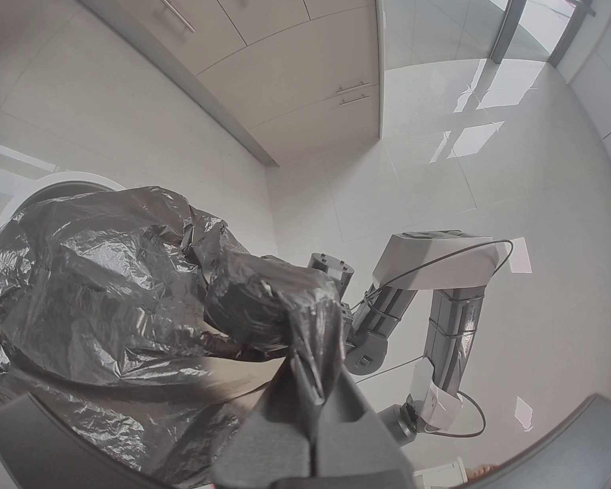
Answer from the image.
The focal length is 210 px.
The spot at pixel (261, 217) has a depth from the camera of 114.8cm.
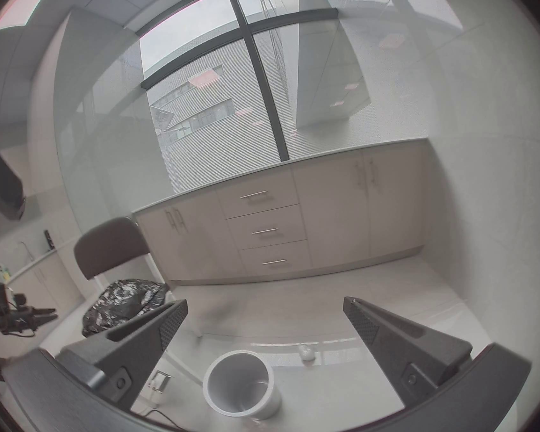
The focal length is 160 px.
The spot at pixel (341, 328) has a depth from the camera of 67.8cm.
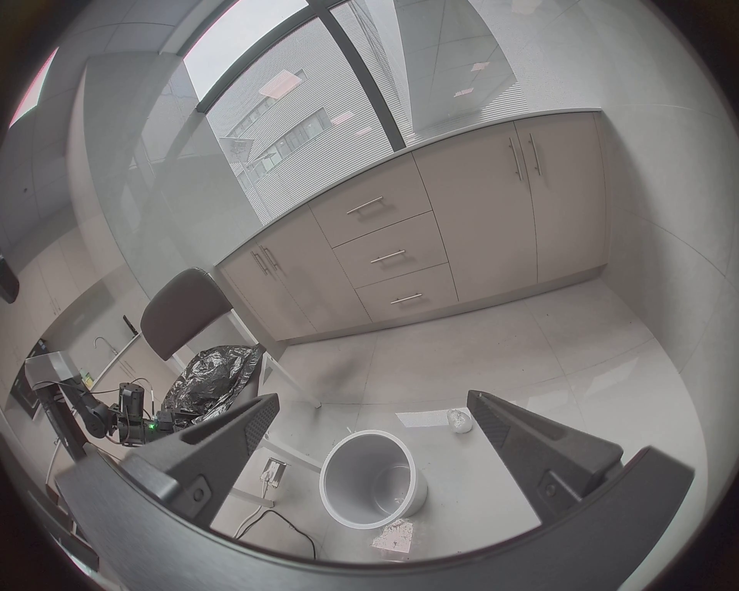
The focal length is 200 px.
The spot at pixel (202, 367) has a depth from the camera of 43.8cm.
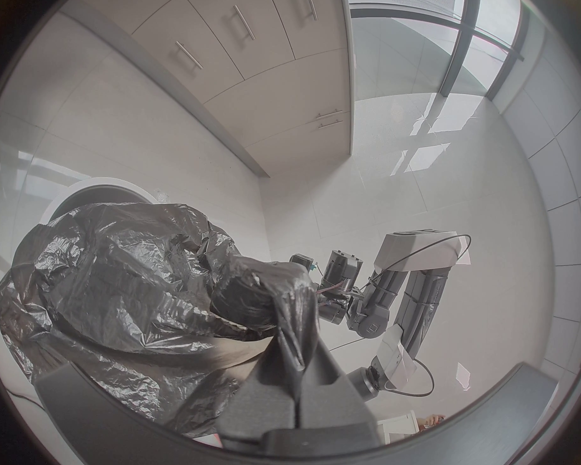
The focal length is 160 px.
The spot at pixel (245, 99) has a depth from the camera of 61.5cm.
